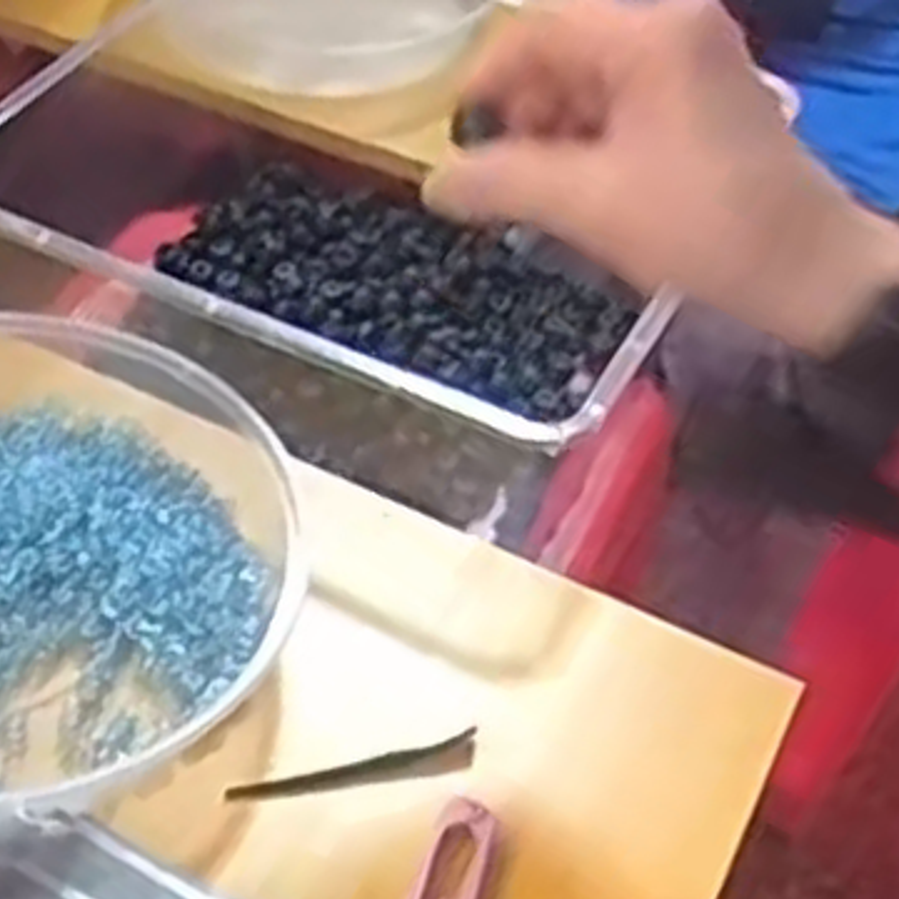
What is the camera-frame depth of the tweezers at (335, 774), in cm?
52.0
